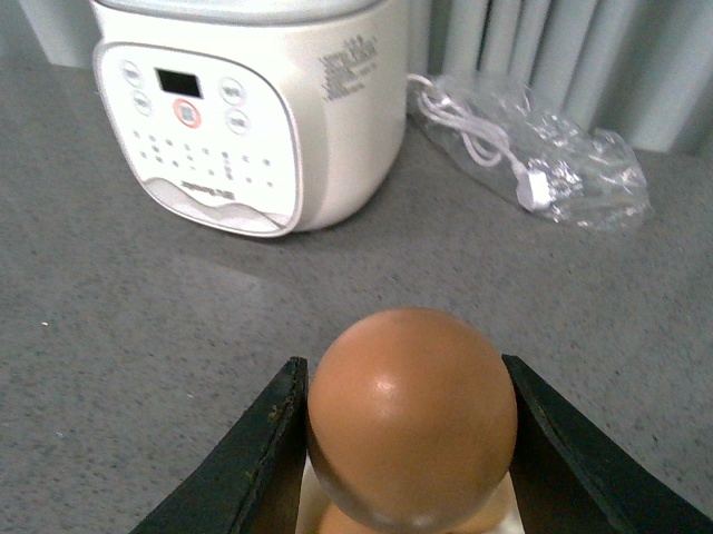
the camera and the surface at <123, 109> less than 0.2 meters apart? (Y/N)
N
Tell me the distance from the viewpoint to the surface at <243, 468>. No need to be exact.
0.06 meters
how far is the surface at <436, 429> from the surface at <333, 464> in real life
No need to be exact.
0.02 meters
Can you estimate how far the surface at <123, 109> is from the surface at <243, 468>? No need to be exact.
0.32 meters
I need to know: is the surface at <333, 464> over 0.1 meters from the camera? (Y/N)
N
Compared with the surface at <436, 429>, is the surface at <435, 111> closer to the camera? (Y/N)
N
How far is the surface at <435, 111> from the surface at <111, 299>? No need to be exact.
0.37 meters
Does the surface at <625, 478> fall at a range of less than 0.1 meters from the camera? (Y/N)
Y
